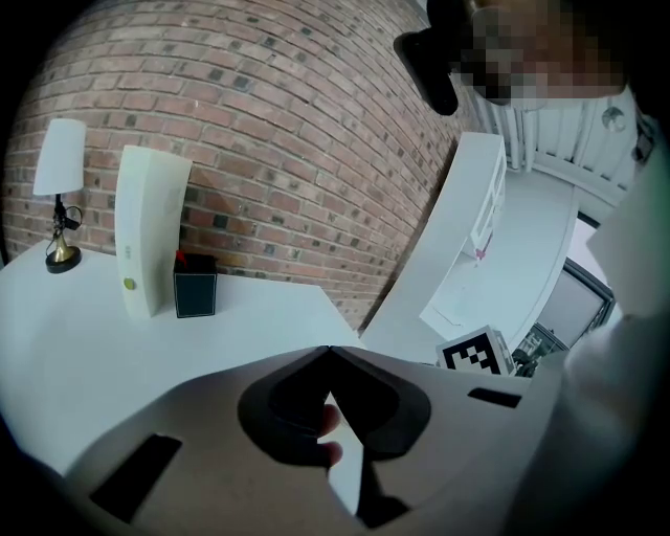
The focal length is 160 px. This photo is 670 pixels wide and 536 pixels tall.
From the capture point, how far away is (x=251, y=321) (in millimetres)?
359

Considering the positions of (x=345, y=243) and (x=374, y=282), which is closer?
(x=345, y=243)

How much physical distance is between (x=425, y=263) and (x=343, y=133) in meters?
0.748

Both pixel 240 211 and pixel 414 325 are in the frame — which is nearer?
pixel 240 211

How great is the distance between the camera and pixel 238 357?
26.0cm

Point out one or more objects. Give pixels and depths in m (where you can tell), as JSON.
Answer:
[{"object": "brick wall", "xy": [293, 126], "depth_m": 0.373}, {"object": "small lamp", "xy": [59, 193]}]

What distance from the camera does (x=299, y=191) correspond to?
48.9cm

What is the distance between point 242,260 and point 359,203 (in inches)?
19.82

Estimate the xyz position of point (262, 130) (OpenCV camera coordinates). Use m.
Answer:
(-0.201, -0.390, 0.342)

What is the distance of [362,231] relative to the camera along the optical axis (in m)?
0.708

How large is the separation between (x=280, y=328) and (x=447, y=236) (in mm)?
886

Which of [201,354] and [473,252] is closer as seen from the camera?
[201,354]

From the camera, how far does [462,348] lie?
0.126 m

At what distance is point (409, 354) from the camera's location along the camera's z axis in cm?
79.5

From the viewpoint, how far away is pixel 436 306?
44.43 inches

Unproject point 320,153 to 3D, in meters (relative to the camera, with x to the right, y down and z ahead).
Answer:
(-0.041, -0.377, 0.455)

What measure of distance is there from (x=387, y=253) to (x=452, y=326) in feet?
2.206

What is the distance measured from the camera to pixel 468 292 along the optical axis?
3.838 ft
